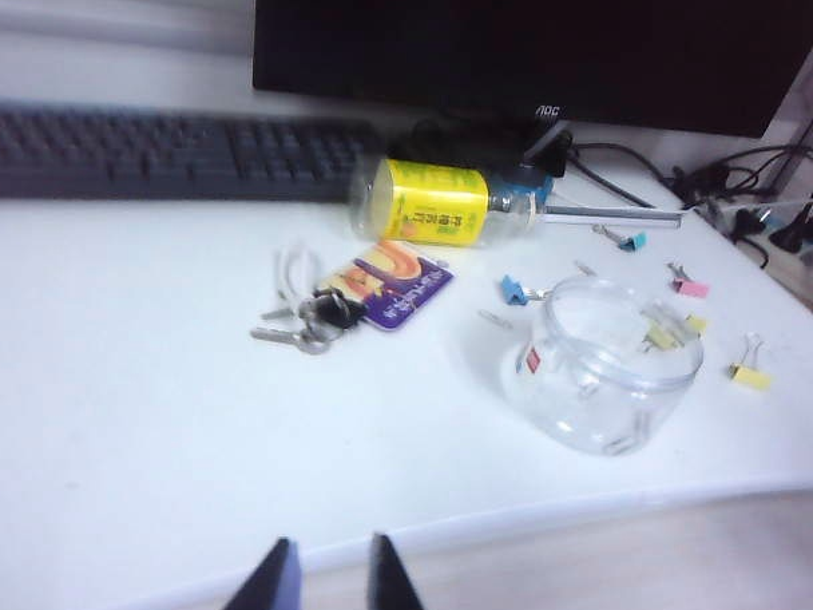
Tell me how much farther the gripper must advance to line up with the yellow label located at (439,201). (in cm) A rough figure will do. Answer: 41cm.
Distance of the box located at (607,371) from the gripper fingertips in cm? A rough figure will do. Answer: 28cm.
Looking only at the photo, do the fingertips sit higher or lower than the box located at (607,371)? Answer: Lower.
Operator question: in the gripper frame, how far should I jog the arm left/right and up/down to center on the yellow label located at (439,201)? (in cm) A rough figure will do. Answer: 4cm right, 8cm down.
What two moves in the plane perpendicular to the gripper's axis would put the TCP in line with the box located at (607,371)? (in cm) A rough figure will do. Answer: 13cm right, 12cm down.
